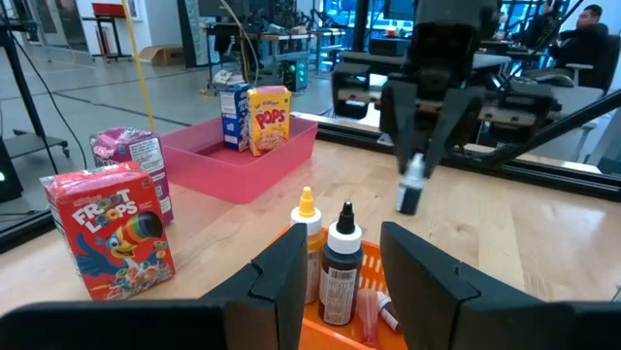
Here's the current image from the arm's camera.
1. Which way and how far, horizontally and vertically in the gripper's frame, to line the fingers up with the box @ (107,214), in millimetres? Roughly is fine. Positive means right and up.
[-186, -64]
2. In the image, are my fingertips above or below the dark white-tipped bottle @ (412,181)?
below
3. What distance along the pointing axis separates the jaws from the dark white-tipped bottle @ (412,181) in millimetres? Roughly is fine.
129
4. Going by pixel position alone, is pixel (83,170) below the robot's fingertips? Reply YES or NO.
NO
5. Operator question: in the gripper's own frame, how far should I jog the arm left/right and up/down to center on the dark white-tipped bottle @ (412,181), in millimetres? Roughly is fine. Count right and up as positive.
[66, -29]
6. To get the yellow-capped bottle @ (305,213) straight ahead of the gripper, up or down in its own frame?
down
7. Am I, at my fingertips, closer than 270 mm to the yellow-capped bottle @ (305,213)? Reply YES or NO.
YES
